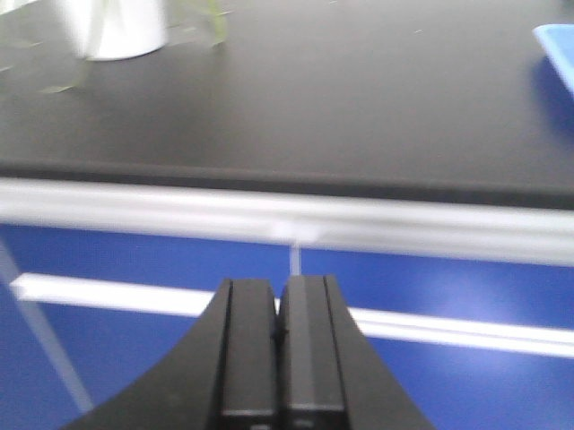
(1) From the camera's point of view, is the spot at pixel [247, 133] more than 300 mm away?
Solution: yes
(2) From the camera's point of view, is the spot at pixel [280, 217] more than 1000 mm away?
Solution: no
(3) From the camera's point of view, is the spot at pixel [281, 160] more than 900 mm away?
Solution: no
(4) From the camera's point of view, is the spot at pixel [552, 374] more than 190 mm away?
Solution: yes
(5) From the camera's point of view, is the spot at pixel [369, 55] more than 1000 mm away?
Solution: no
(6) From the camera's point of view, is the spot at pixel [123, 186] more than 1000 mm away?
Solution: no
